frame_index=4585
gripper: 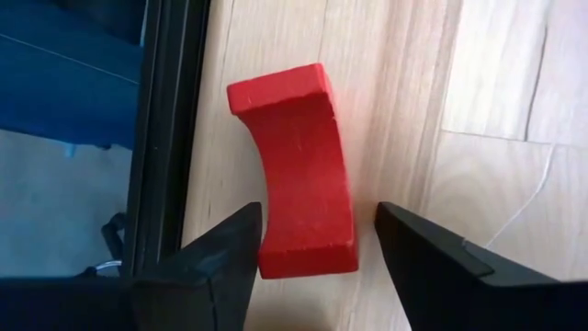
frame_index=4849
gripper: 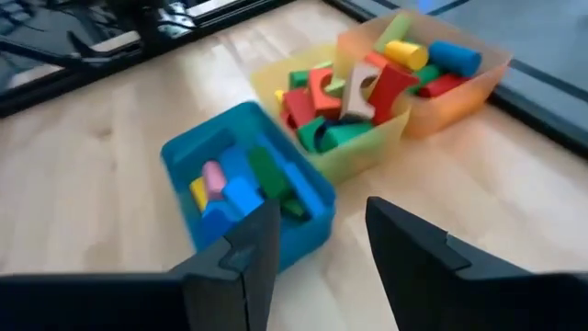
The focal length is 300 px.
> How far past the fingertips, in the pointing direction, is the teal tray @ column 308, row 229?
125 millimetres
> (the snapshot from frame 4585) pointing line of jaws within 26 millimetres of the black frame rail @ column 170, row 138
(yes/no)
No
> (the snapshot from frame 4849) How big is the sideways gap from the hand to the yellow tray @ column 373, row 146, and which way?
73 millimetres to the right
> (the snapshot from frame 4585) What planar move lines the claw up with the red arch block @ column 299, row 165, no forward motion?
9 millimetres to the left, then 22 millimetres up
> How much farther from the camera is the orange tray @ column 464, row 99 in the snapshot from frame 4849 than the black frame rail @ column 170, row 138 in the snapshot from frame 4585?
216 millimetres
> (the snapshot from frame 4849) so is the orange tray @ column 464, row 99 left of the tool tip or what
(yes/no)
No
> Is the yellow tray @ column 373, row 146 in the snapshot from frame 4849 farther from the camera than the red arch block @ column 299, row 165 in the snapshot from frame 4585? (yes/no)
Yes
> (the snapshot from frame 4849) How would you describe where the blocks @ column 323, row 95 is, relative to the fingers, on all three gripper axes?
27 millimetres to the right, then 6 millimetres up, then 293 millimetres forward
